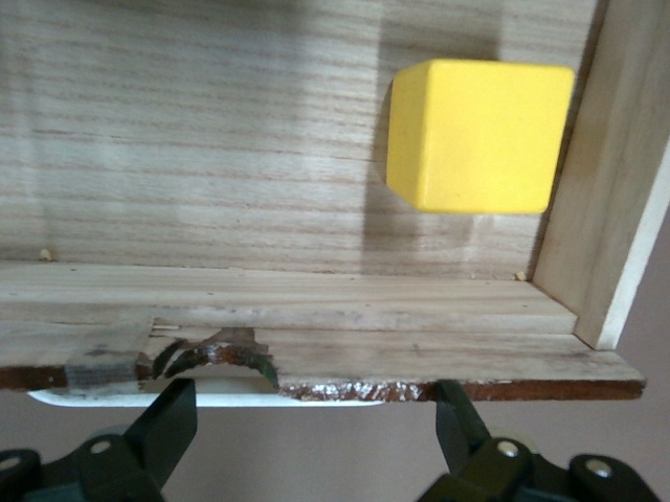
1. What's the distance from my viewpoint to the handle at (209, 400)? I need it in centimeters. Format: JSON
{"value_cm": 14.7}
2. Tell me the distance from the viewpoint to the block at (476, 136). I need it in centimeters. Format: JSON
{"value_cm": 13.3}
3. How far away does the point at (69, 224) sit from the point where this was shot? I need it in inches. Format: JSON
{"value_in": 6.7}
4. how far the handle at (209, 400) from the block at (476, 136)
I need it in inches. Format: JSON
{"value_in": 5.2}
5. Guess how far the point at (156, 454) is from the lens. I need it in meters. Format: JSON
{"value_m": 0.120}
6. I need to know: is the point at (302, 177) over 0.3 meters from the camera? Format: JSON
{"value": false}
